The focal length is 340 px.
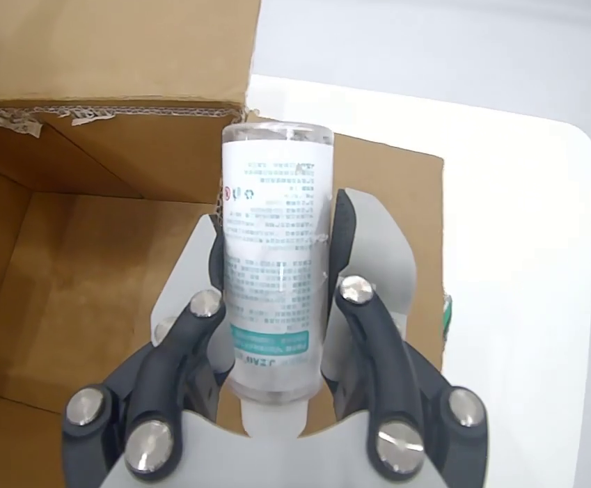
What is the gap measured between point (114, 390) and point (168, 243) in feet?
0.90

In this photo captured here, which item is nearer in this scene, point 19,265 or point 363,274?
point 363,274

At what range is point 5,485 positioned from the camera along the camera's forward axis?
197mm

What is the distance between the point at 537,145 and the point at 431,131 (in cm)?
10.3

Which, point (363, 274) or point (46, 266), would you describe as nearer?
point (363, 274)

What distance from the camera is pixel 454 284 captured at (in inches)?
11.79

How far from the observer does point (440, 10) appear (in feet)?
3.56

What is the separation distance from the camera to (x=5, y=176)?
0.33 metres

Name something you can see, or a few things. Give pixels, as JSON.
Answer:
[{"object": "clear bottle", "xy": [276, 244]}]

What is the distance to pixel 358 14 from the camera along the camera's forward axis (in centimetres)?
112.2

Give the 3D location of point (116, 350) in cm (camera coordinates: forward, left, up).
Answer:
(32.0, 16.6, -10.0)

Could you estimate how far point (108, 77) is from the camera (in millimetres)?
193

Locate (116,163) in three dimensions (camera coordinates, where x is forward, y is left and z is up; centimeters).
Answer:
(27.2, 15.1, 6.4)

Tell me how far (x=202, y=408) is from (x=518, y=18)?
149.2 centimetres

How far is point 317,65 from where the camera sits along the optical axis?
1.09 metres

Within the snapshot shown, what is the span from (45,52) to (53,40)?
0.01 m

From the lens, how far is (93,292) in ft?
1.09

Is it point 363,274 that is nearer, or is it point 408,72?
point 363,274
